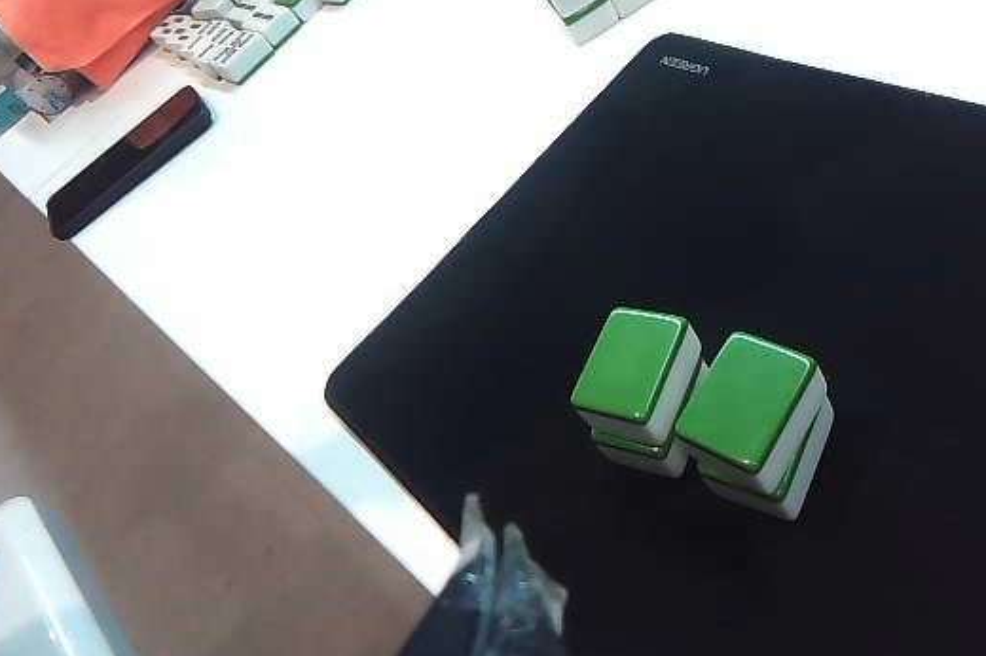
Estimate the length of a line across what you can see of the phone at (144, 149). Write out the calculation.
Physical size ≈ 15.5 cm
Edge pixels: (49, 227), (202, 102)
Apparent size = sqrt((202 - 49)^2 + (227 - 102)^2) = 198 px
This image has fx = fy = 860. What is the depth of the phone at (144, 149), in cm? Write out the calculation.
Distance = focal length * physical size / apparent size = 860 * 15.5 / 198 = 67.3 cm
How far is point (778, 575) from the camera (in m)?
0.289
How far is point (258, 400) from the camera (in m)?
0.466
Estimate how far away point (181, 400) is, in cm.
174.7
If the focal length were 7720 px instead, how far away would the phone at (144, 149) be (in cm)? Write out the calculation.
Distance = focal length * physical size / apparent size = 7720 * 15.5 / 198 = 604.3 cm
